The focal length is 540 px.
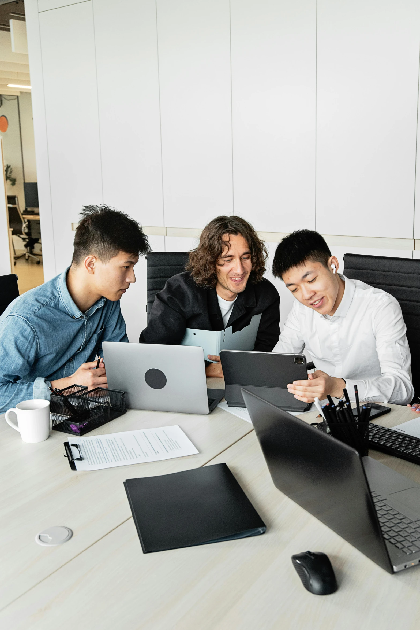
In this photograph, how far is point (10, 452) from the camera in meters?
1.43

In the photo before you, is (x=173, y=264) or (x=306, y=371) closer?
(x=306, y=371)

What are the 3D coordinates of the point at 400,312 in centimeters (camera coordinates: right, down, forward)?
(71, -1, 200)

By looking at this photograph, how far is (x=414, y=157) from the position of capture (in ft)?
10.6

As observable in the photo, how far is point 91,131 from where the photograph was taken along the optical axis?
473cm

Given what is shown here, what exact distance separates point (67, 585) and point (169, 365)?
77 centimetres

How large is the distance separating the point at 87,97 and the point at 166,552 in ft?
14.7

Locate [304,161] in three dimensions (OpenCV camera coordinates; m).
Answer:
(0.65, -1.04, 3.66)

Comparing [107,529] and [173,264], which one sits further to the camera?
[173,264]

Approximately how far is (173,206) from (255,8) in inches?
59.9

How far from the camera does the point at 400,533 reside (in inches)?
39.6

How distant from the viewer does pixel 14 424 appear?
1525mm

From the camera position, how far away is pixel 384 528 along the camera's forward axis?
1.02m

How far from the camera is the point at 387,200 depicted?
3.36 m

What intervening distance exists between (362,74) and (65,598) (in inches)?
131

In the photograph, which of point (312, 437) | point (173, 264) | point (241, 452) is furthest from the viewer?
point (173, 264)

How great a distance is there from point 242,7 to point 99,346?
2.81 m

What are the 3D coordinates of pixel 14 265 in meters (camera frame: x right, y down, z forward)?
(-3.27, -0.83, 9.02)

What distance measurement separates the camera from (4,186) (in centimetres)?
559

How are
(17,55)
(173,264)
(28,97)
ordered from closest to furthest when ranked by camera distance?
(173,264), (17,55), (28,97)

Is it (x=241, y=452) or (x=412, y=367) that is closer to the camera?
(x=241, y=452)

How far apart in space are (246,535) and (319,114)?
3.12 meters

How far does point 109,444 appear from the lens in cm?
146
